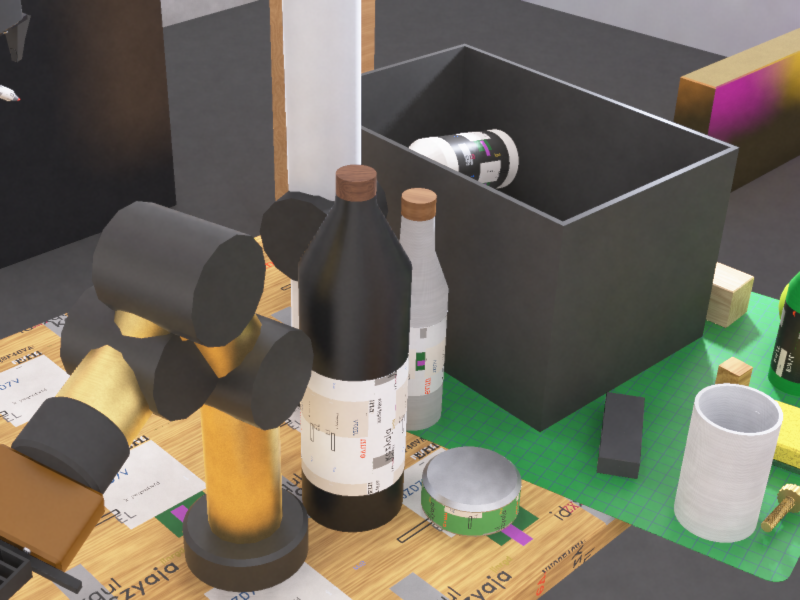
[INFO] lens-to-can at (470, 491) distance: 38.8 in.
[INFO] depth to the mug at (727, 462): 37.3 in.
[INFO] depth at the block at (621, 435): 42.6 in.
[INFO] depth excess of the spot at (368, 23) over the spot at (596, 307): 80.6 in.
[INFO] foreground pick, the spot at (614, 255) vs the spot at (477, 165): The spot at (614, 255).
